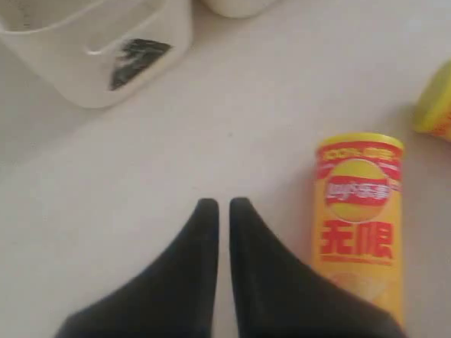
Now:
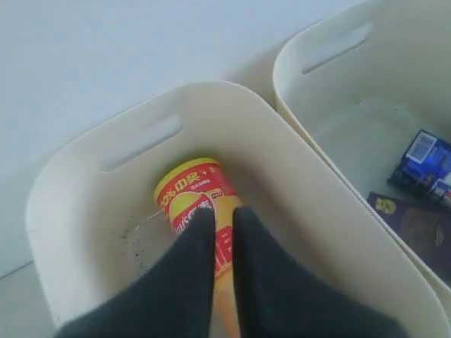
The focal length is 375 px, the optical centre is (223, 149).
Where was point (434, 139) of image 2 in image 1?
out of view
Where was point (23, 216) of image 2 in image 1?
out of view
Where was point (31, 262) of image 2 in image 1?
out of view
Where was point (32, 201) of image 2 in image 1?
out of view
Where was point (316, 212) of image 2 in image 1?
out of view
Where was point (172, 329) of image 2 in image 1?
on the gripper
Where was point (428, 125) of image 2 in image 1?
out of view
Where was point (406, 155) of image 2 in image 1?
out of view
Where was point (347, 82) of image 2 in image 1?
out of view
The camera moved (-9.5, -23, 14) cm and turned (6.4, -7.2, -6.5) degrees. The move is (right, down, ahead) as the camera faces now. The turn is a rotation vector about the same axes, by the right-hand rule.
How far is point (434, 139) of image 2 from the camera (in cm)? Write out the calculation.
Match in image 1: out of view, so can't triangulate
Depth by eye ~ 33.3 cm
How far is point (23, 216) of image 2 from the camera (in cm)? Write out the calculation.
Match in image 1: out of view, so can't triangulate
Depth by eye ~ 30.3 cm
